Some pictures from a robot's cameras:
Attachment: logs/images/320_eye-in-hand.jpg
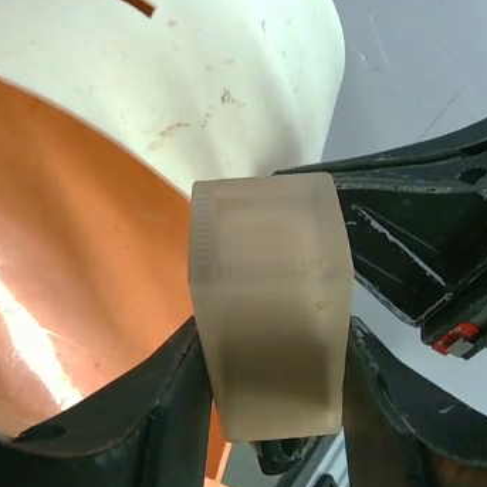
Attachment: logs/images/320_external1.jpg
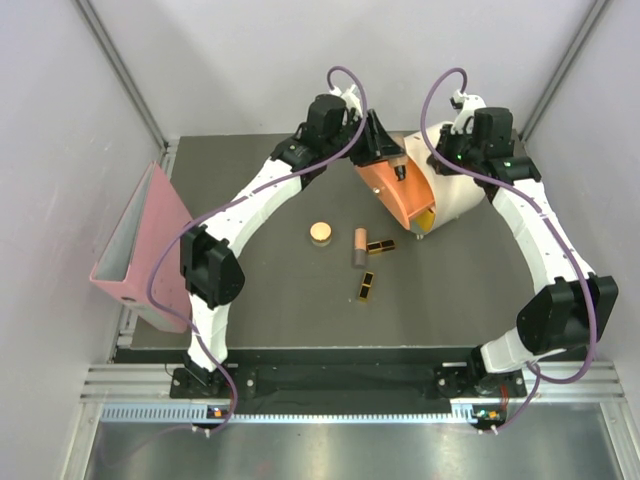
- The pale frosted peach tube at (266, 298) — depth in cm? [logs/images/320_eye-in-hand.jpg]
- 10.5cm
